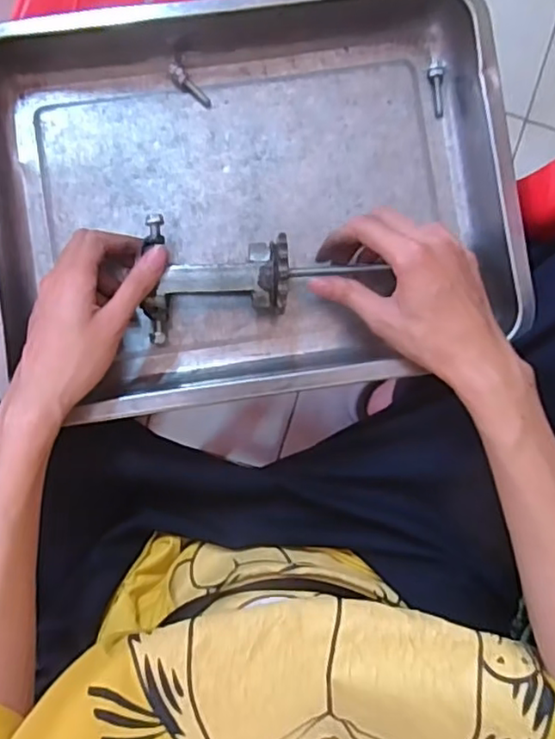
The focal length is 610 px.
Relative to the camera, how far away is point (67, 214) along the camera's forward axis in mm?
469

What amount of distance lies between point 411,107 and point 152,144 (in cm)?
20.9

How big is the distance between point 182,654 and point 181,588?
125mm

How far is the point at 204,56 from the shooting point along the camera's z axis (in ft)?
1.605

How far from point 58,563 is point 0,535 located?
106mm

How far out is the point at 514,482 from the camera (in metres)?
0.395

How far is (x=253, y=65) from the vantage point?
1.601ft

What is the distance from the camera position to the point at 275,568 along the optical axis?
0.469m

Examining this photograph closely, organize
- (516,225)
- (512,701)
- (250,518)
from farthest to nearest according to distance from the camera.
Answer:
(250,518), (516,225), (512,701)

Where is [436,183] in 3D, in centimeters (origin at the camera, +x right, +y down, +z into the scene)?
(12.6, -14.8, 49.6)

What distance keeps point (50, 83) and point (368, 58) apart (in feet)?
0.838

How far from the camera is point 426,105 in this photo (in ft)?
1.629

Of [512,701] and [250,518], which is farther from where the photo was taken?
[250,518]

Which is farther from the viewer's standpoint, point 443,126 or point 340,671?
point 443,126

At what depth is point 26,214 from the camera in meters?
0.464

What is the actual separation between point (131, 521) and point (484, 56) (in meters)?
0.443

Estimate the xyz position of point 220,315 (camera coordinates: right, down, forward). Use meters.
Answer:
(-0.045, -0.043, 0.477)

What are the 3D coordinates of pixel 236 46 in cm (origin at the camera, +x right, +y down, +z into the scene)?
(-3.4, -26.1, 48.9)

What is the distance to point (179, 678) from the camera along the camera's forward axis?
34.9cm

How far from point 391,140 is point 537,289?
16.2 cm

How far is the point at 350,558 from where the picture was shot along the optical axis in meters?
0.499

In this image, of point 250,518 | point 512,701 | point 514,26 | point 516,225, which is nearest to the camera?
point 512,701

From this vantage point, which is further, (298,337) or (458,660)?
(298,337)
